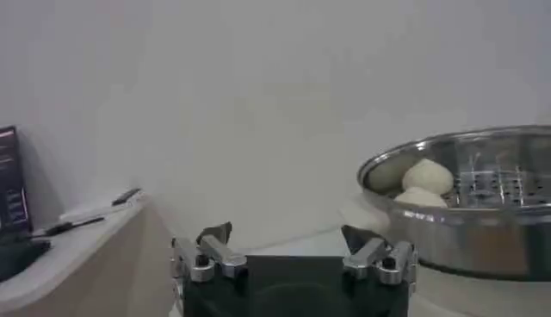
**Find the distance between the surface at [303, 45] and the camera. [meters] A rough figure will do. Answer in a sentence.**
The range from the camera to the surface at [303, 45] is 0.62 m.

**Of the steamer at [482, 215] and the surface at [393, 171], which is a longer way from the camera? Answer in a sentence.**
Checking the steamer at [482, 215] against the surface at [393, 171], the farther from the camera turns out to be the surface at [393, 171].

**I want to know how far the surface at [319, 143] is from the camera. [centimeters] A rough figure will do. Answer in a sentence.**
Seen from the camera, the surface at [319, 143] lies at a depth of 68 cm.

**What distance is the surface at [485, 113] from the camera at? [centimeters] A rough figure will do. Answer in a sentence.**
Along the camera's viewing axis, the surface at [485, 113] is 65 cm out.

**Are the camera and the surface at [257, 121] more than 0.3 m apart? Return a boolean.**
True

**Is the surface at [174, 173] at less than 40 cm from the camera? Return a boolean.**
False

